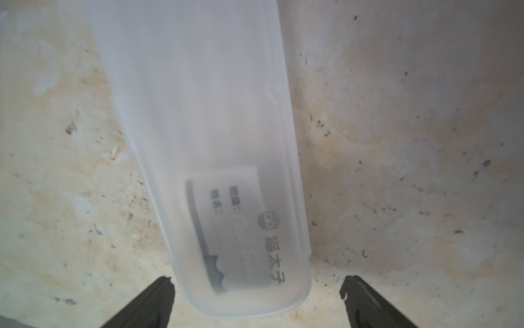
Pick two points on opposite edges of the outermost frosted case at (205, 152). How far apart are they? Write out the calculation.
Actual size ≈ 8.4 cm
Opposite edges: (138, 162), (295, 141)
Apparent size = √((295 − 138)² + (162 − 141)²) = 158 px
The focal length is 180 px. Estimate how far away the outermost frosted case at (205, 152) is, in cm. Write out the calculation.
Depth = focal length × actual size ÷ apparent size = 180 × 8.4 ÷ 158 = 9.6 cm
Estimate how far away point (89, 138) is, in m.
0.101
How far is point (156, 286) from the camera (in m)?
0.083
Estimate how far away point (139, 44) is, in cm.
8.7
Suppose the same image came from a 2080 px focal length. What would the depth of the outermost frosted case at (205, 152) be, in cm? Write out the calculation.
Depth = focal length × actual size ÷ apparent size = 2080 × 8.4 ÷ 158 = 110.6 cm
